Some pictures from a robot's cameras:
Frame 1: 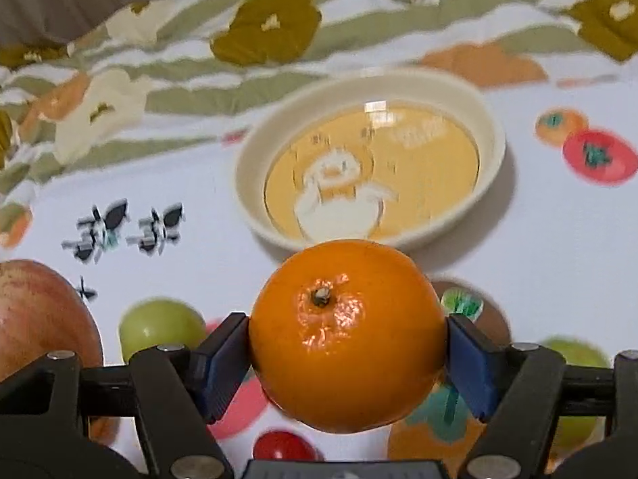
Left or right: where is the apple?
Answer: Left
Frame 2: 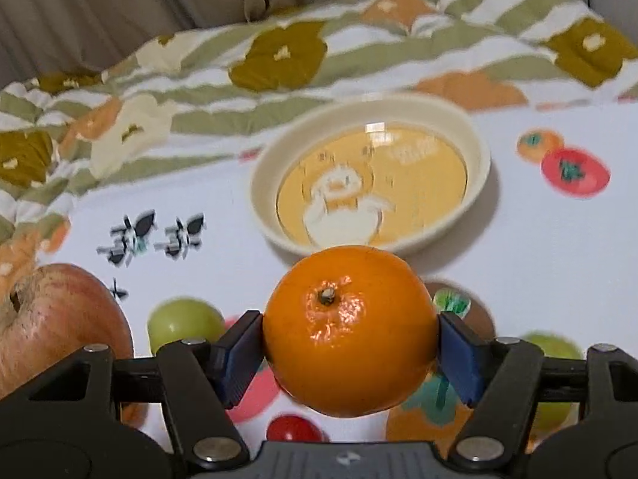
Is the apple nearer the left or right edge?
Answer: Left
